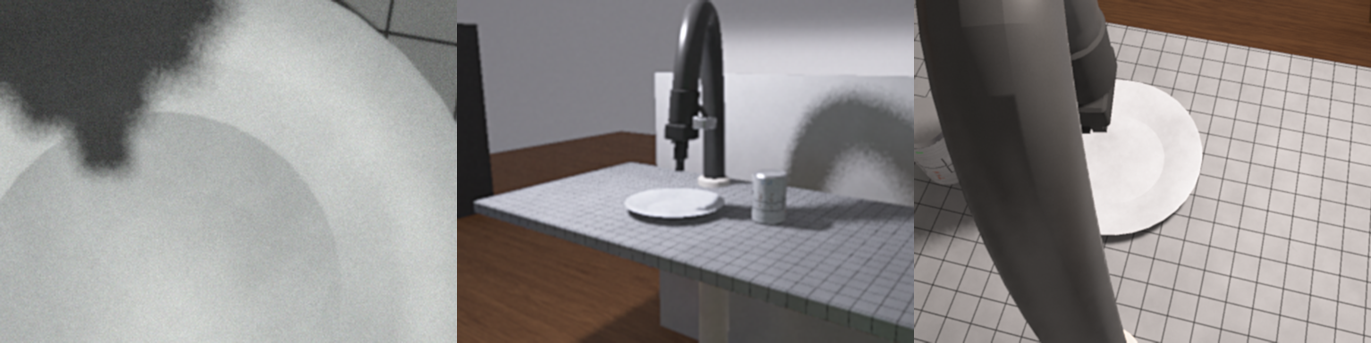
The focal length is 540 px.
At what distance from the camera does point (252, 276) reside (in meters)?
0.205

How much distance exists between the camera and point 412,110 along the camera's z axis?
0.193m

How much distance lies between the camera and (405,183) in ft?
0.660

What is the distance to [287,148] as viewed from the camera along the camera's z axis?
20.1 centimetres

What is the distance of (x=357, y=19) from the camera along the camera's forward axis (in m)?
0.182

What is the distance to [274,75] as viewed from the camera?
190mm

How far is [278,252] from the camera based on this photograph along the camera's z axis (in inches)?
8.11
